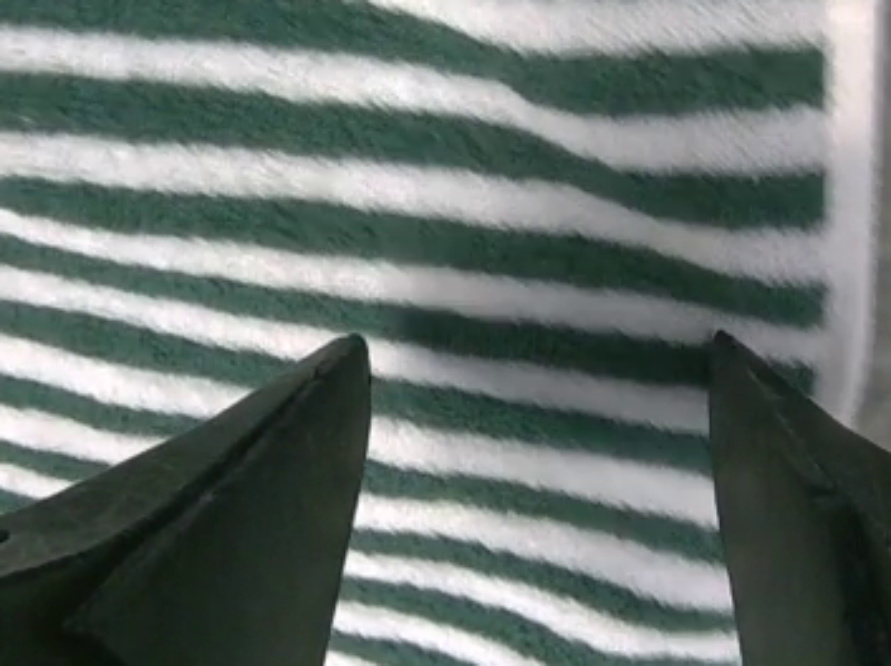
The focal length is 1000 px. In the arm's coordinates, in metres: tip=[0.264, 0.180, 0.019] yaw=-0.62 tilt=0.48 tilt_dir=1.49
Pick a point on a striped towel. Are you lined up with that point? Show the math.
Striped towel: at (228, 6)
Spot straight below the gripper: (556, 330)
Error right in the image ≈ -0.049 m
Error up in the image ≈ 0.050 m
Image right, in the arm's axes = (cos(yaw), sin(yaw)) = (cos(-0.62), sin(-0.62)) = (0.814, -0.581)
Image up, in the arm's axes = (-sin(yaw), cos(yaw)) = (0.581, 0.814)
Move = error right × image right + error up × image up = -0.049 × (0.814, -0.581) + 0.050 × (0.581, 0.814) = (-0.011, 0.069) m
Target = tip + move = (0.264, 0.180) + (-0.011, 0.069) = (0.253, 0.249) m
Distance to move = √((-0.011)² + 0.069²) = 0.070 m
Lined up (within 0.02 m)? 0.070 ≥ 0.02, so no
